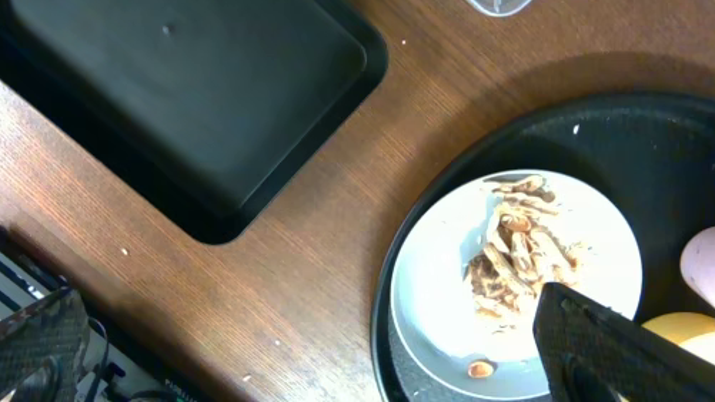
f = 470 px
The lateral correction needed for the black tray at column 156, row 46 is to the left.
The lateral correction needed for the plate at column 443, row 274 is to the right.
The photo places the plate at column 443, row 274 at a depth of 362 mm.
Along the tool axis, the black tray at column 156, row 46 sits beyond the tool tip by 269 mm.
